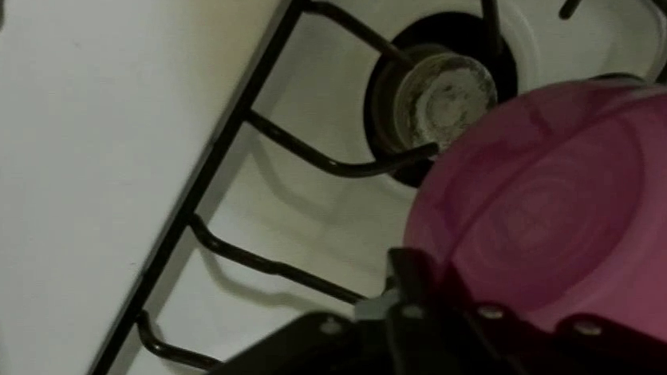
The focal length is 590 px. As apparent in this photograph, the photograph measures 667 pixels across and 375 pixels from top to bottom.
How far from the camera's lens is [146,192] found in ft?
0.897

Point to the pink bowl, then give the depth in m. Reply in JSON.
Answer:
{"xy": [590, 207], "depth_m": 0.194}

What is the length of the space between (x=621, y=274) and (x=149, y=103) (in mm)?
201

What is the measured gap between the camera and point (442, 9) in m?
0.323

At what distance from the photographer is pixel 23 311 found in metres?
0.269

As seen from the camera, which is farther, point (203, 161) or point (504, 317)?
point (203, 161)

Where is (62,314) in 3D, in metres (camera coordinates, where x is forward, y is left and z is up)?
(0.277, 0.132, -0.062)

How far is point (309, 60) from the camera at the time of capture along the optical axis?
30.3 cm

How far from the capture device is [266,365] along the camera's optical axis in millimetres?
104

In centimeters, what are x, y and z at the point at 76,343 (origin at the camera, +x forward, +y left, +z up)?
(28.3, 12.9, -7.8)

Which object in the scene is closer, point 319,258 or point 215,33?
point 215,33

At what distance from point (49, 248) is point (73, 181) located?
0.114ft

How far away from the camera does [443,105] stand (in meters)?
0.325

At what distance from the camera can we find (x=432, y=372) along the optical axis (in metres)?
0.098

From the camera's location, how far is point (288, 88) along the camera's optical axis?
303 millimetres

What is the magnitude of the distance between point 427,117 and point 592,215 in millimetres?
143

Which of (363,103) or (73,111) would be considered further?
(363,103)

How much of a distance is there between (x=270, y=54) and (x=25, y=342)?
182 millimetres
